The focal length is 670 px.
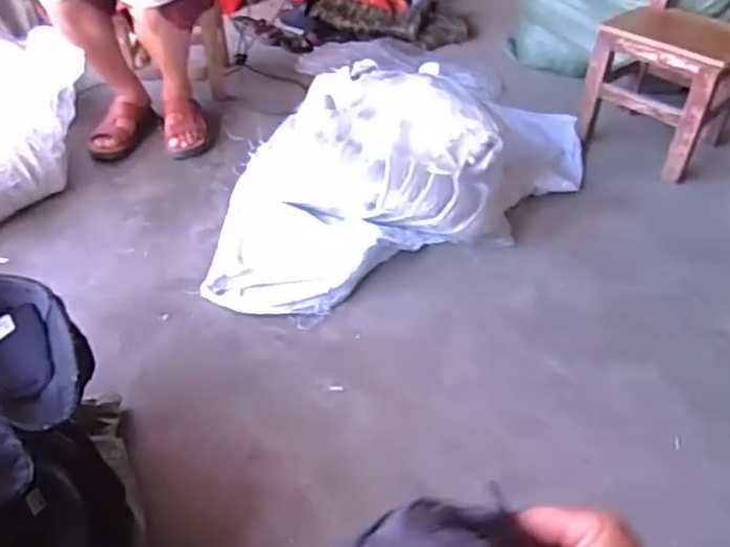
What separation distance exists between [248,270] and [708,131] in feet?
4.441

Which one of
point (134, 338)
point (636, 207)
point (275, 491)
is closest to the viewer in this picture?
point (275, 491)

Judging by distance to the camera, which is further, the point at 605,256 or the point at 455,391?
the point at 605,256

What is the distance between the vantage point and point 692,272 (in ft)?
4.521

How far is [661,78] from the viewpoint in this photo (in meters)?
2.014

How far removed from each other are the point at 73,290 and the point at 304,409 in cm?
55.7

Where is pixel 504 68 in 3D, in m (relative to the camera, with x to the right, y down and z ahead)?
(0.469, -0.686, 2.230)

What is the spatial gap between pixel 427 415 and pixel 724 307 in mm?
637

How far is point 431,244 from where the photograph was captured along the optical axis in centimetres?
149.8

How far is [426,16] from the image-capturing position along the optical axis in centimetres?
243.8

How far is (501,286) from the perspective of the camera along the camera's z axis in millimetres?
1406

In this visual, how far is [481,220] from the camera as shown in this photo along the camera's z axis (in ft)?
4.840

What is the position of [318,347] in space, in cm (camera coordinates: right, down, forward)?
(-8.7, 13.7, 124.8)

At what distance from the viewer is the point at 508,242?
153.6cm

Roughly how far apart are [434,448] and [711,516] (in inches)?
17.06

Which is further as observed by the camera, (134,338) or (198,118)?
(198,118)

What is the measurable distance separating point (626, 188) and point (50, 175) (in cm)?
140.2

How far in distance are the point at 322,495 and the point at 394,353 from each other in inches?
12.21

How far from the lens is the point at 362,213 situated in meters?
1.464

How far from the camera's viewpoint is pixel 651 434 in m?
1.125

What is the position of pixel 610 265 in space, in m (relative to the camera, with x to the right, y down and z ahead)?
(0.529, -0.017, 1.428)

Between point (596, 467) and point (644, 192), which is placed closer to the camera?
point (596, 467)

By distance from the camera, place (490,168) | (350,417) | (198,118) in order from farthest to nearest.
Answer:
(198,118) → (490,168) → (350,417)
